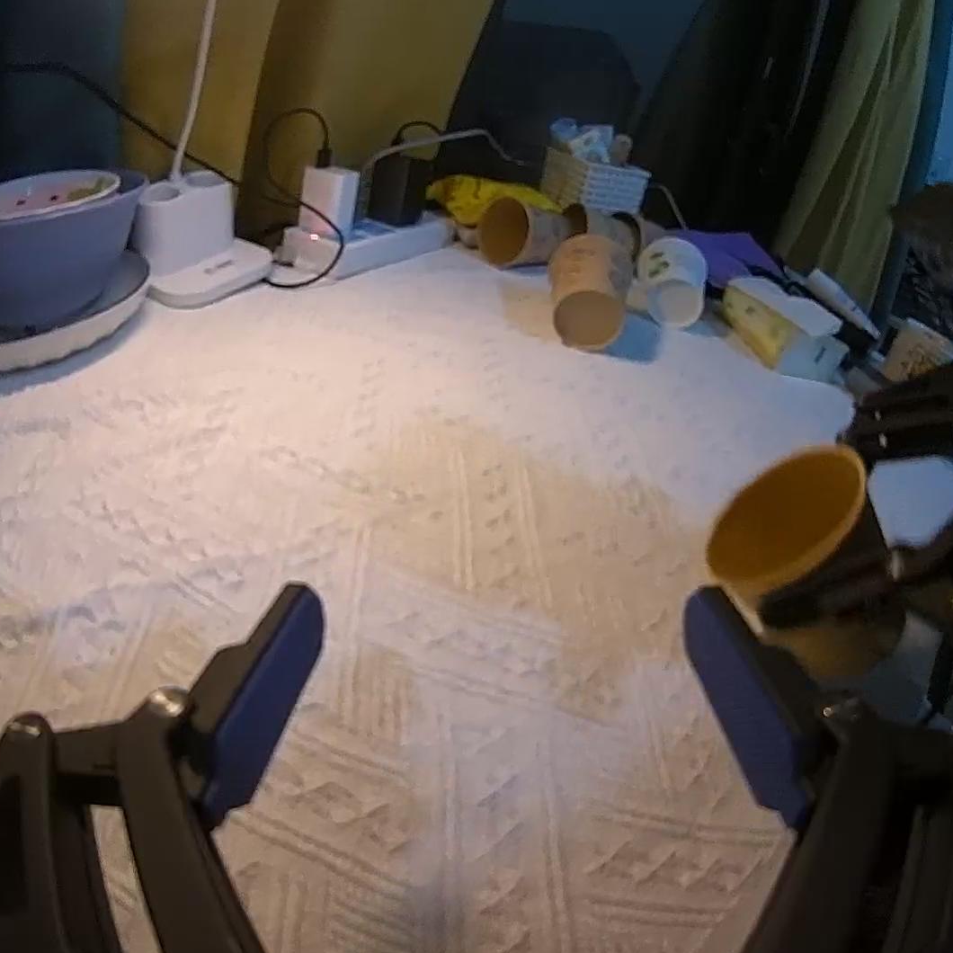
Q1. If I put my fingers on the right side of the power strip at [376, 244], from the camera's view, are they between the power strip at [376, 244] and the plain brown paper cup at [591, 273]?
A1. yes

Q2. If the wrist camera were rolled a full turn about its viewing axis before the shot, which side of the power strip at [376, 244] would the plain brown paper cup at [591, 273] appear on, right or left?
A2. right

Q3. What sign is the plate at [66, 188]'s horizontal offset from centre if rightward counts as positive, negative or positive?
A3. negative

